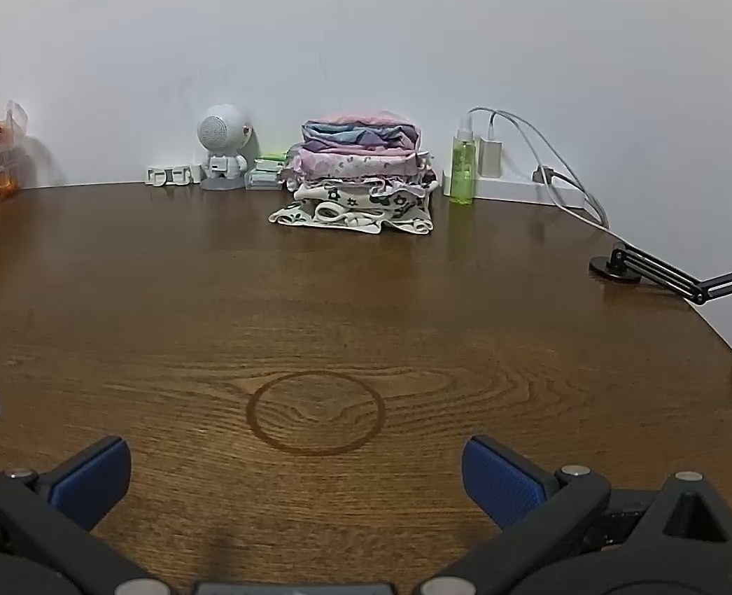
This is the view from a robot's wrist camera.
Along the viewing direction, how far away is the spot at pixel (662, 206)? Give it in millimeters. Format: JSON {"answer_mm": 791}
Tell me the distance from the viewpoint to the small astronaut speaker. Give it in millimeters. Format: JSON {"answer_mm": 751}
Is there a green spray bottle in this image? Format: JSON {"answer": true}
